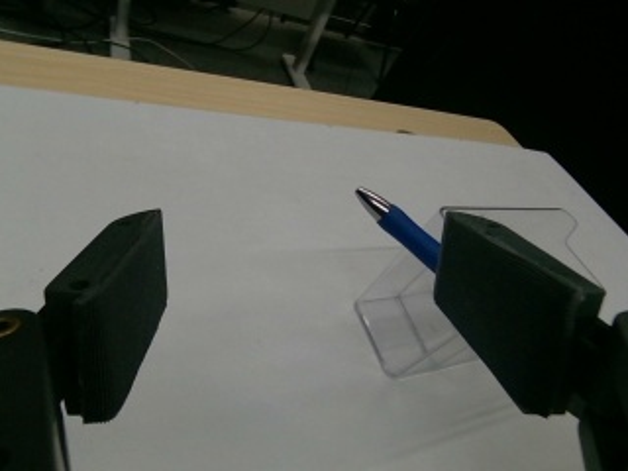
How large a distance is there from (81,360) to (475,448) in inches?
10.98

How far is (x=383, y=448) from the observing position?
0.252 m

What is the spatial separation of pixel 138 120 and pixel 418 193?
0.277 m

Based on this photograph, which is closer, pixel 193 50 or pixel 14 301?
pixel 14 301

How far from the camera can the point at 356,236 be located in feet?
1.189

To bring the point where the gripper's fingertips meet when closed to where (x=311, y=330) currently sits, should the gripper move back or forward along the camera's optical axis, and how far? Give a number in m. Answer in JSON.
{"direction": "forward", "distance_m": 0.169}

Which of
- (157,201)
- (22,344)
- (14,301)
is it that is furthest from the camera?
(157,201)

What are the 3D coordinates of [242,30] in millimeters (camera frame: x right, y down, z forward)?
(-336, -957, 1955)

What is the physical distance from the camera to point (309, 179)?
38.5cm

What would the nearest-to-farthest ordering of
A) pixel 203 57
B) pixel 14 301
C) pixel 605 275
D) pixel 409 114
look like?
pixel 14 301, pixel 605 275, pixel 409 114, pixel 203 57

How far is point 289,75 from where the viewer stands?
1.839 meters

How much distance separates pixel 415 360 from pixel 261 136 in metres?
0.235

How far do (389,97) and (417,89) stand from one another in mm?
135

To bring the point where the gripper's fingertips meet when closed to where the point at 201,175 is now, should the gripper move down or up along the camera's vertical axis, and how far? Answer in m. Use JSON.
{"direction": "up", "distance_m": 0.055}

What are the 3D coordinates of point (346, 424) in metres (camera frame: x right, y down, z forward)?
(0.018, 0.111, 0.251)

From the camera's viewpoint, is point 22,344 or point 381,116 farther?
point 381,116

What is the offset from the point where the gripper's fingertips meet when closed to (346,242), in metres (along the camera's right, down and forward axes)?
(0.026, -0.002, 0.239)

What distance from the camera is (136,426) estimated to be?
0.663 feet

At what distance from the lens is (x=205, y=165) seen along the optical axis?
341 millimetres

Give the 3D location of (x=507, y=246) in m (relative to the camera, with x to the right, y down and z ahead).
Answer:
(0.039, 0.002, 0.090)

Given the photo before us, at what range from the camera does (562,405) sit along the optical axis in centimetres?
7.9

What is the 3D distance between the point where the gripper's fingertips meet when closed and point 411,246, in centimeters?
9.2

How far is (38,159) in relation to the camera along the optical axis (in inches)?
10.84

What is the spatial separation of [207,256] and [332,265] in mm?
97

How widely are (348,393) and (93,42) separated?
1.572 meters

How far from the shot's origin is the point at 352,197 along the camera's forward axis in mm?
394

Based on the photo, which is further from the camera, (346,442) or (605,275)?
(605,275)
